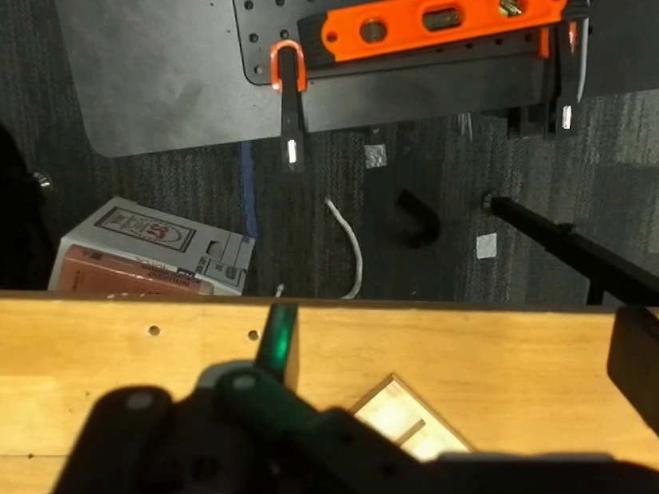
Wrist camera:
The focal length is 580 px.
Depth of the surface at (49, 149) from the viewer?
The depth is 1.34 metres.

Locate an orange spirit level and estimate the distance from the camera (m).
(405, 21), 0.46 metres

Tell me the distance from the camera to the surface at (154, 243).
The surface at (154, 243) sits about 1.22 metres away.

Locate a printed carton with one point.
(154, 245)

